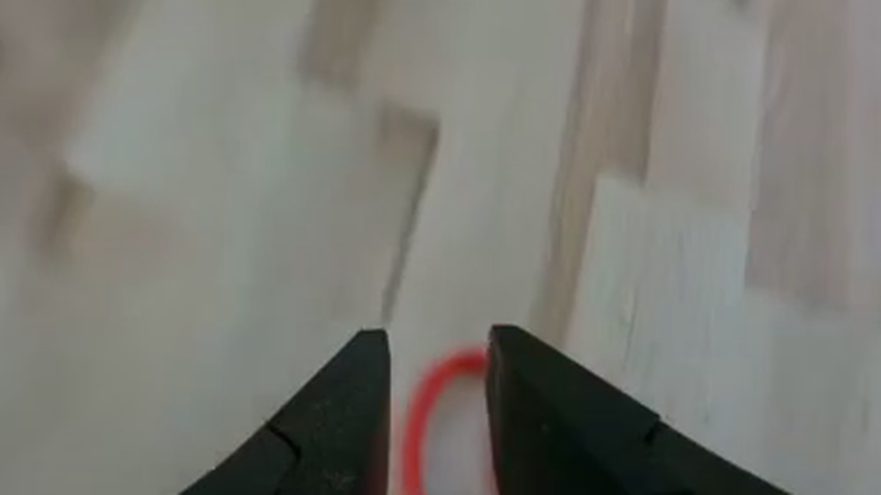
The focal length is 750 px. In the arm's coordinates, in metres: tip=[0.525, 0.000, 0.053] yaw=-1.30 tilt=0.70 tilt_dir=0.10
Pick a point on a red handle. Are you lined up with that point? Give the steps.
Red handle: pixel (426, 477)
Where the gripper would land if it went straight down: (372, 409)
Offset right in the image ~ 0.012 m
Offset up in the image ~ -0.016 m
Image right, in the arm's axes = (cos(yaw), sin(yaw)) = (cos(-1.30), sin(-1.30)) = (0.267, -0.964)
Image up, in the arm's axes = (-sin(yaw), cos(yaw)) = (0.964, 0.267)
Move = offset right * image right + offset up * image up = 0.012 * (0.267, -0.964) + (-0.016) * (0.964, 0.267) = (-0.012, -0.016) m
New position = tip + move = (0.525, 0.000) + (-0.012, -0.016) = (0.513, -0.016) m
Length of the move = sqrt((-0.012)**2 + (-0.016)**2) = 0.02000 m
Lined up (within 0.02 m)? 0.02000 >= 0.02, so no
